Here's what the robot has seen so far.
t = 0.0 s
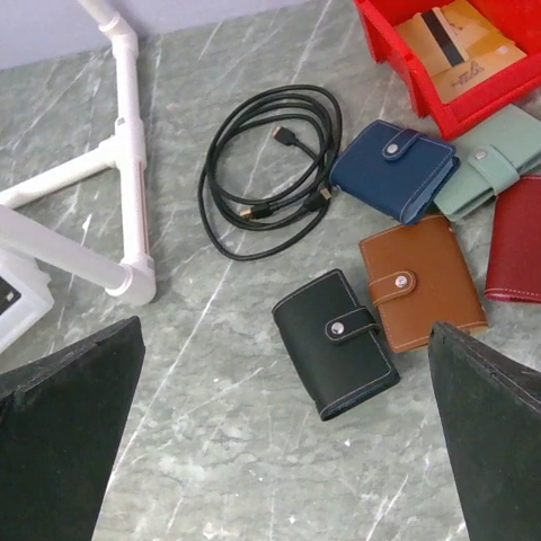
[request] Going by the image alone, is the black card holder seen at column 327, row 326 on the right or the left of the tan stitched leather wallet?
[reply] left
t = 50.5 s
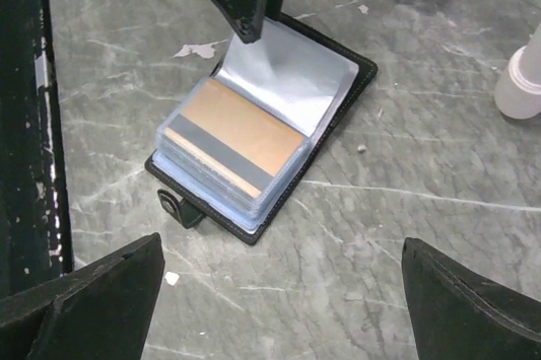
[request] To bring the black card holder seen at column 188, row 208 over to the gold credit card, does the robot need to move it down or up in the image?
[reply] up
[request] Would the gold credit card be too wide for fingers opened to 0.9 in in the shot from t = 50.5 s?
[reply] yes
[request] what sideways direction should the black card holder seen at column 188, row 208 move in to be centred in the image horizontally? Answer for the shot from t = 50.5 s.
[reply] right
